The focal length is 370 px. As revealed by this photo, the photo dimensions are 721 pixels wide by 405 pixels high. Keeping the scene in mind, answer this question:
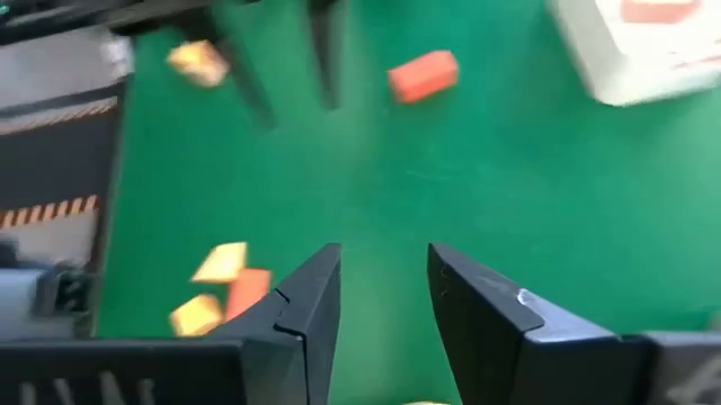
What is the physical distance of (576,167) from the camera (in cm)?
36.9

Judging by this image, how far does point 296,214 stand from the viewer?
15.94 inches

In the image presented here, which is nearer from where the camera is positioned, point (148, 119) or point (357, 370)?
point (357, 370)

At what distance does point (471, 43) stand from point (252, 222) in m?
0.33

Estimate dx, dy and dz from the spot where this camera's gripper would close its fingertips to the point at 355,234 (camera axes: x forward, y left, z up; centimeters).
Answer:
(27.7, 1.3, -1.7)

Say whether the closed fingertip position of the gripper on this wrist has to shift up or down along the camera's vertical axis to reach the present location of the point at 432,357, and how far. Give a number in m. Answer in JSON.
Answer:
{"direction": "down", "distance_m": 0.125}

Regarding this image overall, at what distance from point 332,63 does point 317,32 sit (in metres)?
0.02

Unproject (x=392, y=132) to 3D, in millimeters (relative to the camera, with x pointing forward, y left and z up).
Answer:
(417, -39, 78)

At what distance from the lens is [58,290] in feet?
1.22

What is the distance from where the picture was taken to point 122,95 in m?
0.51

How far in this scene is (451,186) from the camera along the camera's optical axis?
0.39m

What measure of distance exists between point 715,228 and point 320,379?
1.380ft

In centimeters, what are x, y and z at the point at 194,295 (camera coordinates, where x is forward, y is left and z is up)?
(39.6, 17.7, -10.2)

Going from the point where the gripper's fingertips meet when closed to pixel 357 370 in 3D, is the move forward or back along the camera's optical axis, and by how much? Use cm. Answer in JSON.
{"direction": "forward", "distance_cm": 23.5}

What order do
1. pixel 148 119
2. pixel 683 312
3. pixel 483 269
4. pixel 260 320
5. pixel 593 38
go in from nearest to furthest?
pixel 260 320 → pixel 483 269 → pixel 683 312 → pixel 593 38 → pixel 148 119

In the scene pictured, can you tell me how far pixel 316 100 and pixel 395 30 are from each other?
136 mm

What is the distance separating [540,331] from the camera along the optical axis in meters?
0.06

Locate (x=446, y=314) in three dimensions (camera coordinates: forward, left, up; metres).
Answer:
(0.095, -0.023, -0.029)

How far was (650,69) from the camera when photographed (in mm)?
318

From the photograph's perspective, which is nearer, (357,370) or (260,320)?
(260,320)

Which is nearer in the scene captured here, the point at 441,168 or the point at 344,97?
the point at 441,168

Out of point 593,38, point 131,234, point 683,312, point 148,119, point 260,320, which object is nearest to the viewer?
point 260,320

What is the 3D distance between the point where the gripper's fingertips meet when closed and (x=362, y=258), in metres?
0.27

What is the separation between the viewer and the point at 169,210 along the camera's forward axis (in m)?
0.44

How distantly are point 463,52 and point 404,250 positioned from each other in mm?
247

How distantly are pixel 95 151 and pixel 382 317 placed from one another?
43.5 centimetres

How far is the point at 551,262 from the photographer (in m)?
0.34
